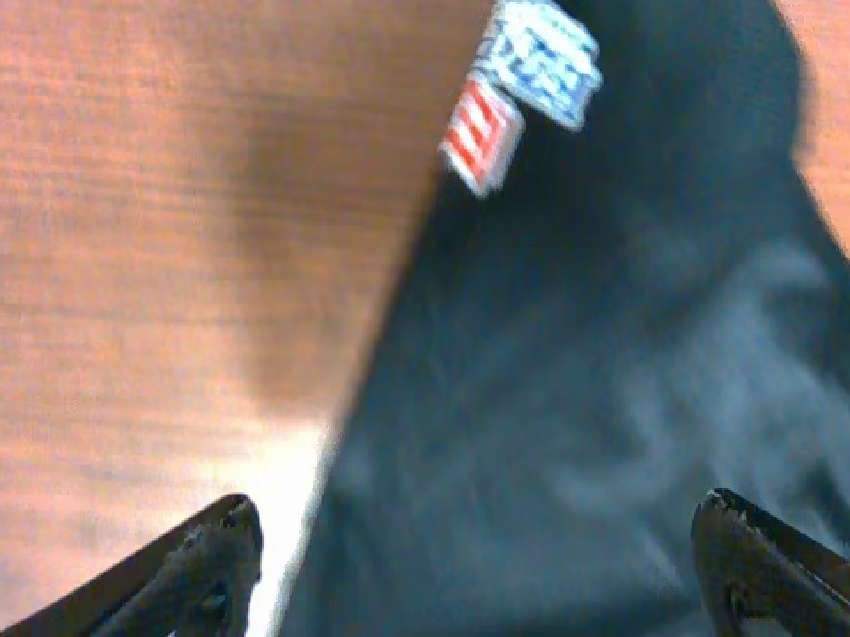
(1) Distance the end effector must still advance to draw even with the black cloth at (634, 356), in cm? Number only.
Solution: 7.8
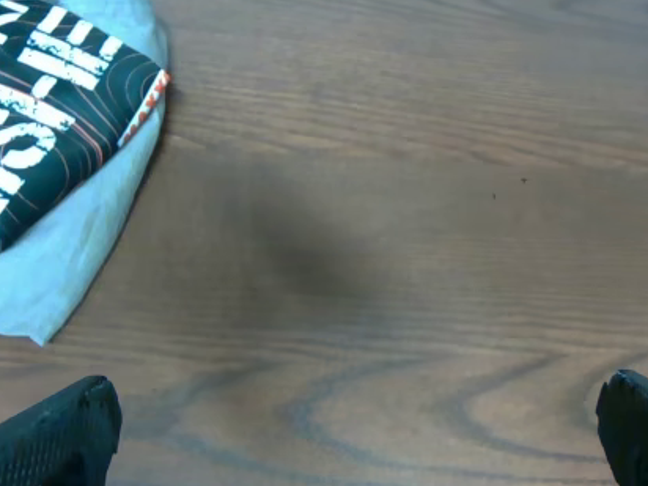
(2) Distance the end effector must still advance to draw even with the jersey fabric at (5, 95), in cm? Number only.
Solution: 26.3
